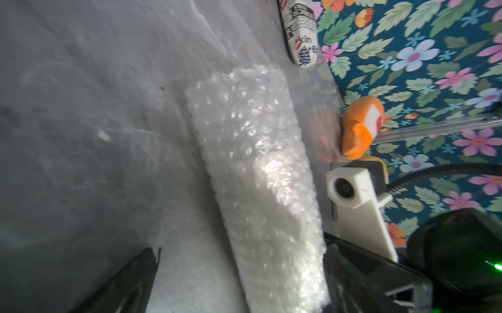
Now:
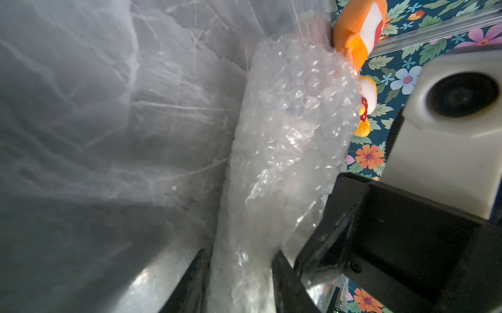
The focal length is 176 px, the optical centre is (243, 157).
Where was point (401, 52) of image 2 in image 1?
[404, 141]
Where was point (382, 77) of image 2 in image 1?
[391, 160]
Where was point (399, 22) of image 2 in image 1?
[397, 119]
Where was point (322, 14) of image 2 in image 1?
[333, 108]
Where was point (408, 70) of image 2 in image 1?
[414, 157]
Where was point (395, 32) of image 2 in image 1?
[396, 126]
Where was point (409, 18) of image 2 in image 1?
[406, 117]
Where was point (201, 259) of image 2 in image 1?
moved
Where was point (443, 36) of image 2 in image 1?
[440, 133]
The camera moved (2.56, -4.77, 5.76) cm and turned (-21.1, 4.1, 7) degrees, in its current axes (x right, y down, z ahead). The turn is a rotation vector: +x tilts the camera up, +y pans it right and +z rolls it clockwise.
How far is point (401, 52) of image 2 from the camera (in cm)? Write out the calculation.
Match in image 1: (404, 141)
Lens distortion: small, but non-square pixels can throw off triangulation
Depth by eye ≈ 59.3 cm
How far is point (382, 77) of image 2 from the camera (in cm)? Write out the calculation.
Match in image 1: (391, 160)
Lens distortion: small
Without the rotation = (391, 160) rotated by (21.1, -4.1, -7) degrees = (377, 76)
Shift in x = 377 - 382 = -5 px, too small to triangulate
Depth by eye ≈ 62.5 cm
